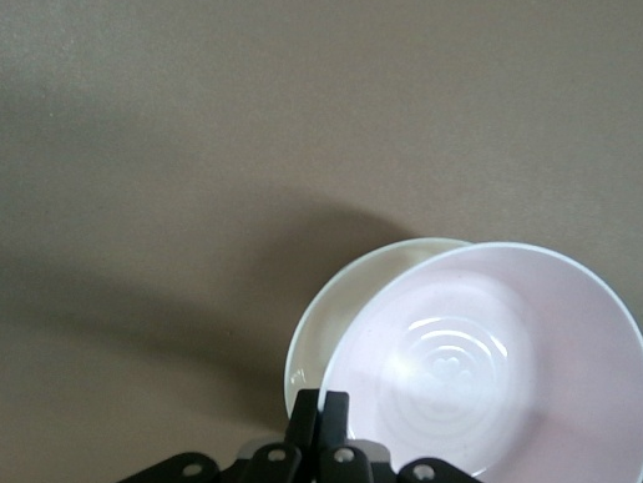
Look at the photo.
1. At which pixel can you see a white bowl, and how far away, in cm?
(324,338), 21.6 centimeters
